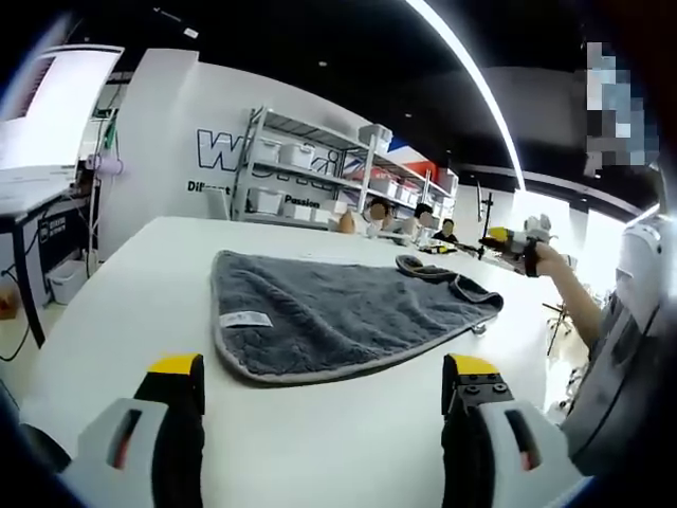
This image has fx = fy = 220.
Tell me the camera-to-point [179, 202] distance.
6.7 feet.
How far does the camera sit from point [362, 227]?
6.7 feet.
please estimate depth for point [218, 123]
6.6 feet.
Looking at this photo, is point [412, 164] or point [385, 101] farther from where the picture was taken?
Point [412, 164].
